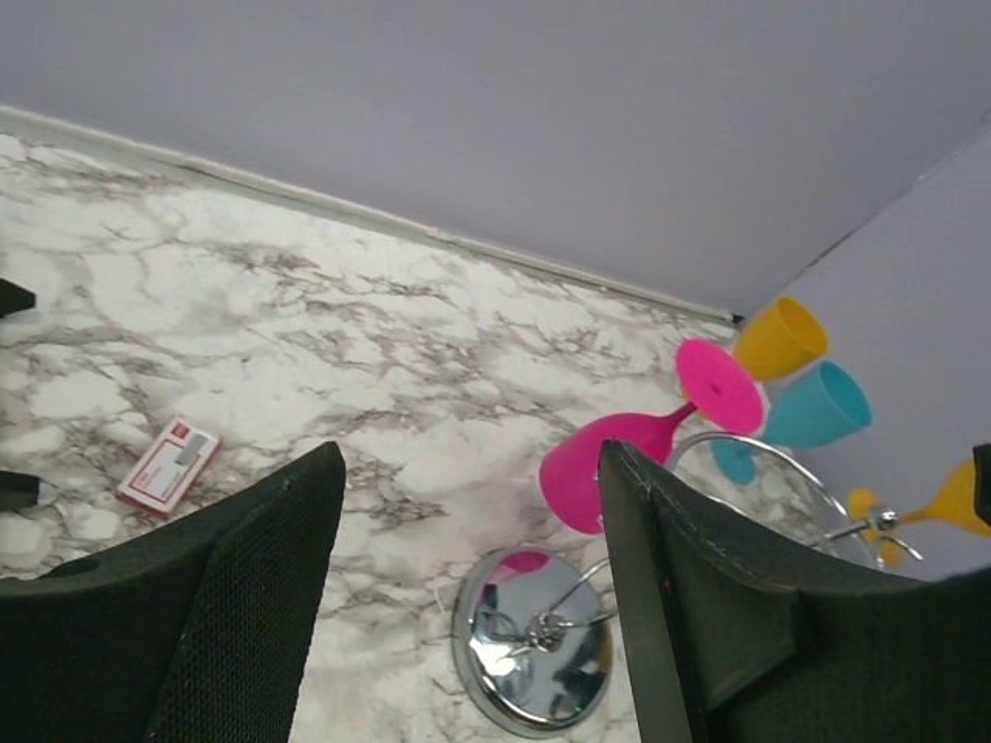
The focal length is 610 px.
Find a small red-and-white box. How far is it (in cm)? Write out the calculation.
Pixel: (183, 448)
Opposite edges: (139, 506), (197, 427)
Apparent span = √((197 - 139)² + (506 - 427)²) = 98 px
Physical span ≈ 6.6 cm
Depth = focal length · physical span / apparent span = 610 · 6.6 / 98 = 41.1 cm
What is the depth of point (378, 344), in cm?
58.9
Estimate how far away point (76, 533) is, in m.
0.39
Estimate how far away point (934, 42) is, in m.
0.63
